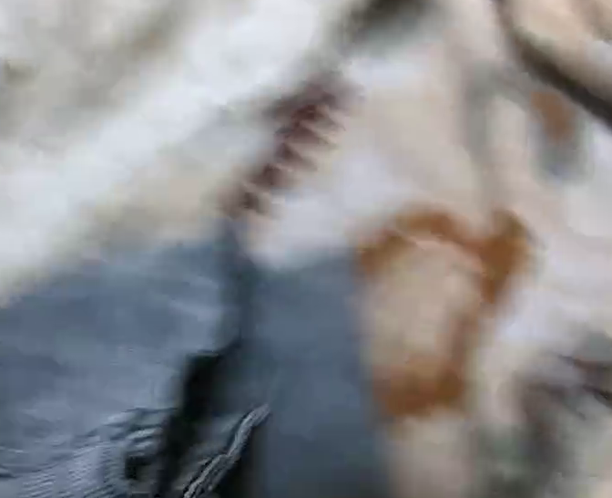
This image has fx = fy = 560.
Measured from the camera, the spot at pixel (311, 303) is 22.1 cm away.
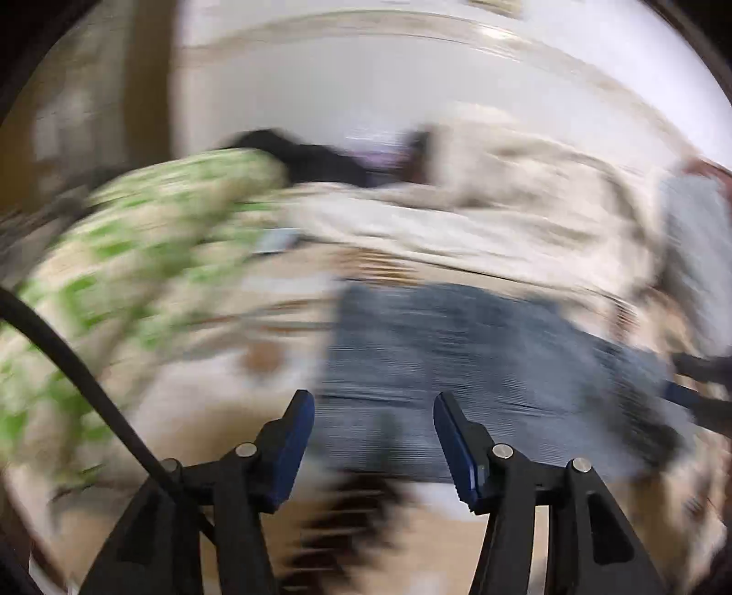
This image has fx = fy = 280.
Measured from the camera, the spot at pixel (457, 154) is 42.4 cm away.
